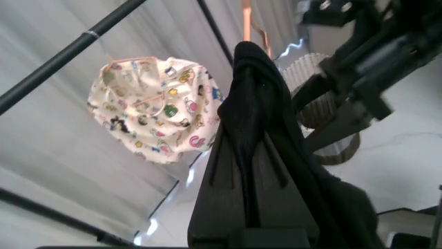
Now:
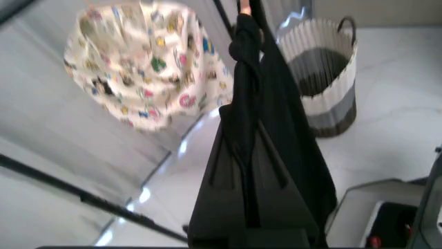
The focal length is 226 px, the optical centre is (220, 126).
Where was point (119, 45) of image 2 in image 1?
[137, 91]
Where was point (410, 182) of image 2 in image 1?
[420, 212]
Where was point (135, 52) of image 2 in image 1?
[151, 97]
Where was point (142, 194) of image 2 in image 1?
[150, 226]
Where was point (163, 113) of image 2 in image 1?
[174, 150]
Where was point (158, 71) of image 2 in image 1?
[170, 116]
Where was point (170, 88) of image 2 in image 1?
[180, 130]
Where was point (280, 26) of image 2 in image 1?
[280, 56]
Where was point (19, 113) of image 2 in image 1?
[36, 150]
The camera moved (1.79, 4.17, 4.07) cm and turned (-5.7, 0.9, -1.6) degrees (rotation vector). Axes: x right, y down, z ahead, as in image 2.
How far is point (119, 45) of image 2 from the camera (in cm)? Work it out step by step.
Match in image 1: (137, 91)
Lens distortion: small
Without the rotation = (137, 91) rotated by (5.7, -0.9, 1.6) degrees = (132, 65)
Parallax in y = 65 − 45 = 20 px
Pixels from centre = 65 − 126 = -61 px
Depth = (focal length × move down − pixels from centre × move ahead) ÷ parallax = (226 × 4.17 − (-61) × 4.07) ÷ 20 = (942.42 − (-248.27)) ÷ 20 = 1190.69 ÷ 20 = 59.5 cm
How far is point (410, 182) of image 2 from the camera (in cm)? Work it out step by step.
Match in image 1: (420, 212)
Lens distortion: small
Without the rotation = (420, 212) rotated by (5.7, -0.9, 1.6) degrees = (405, 191)
Parallax in y = 191 − 182 = 9 px, too small to triangulate
Estimated depth ≈ 74.3 cm
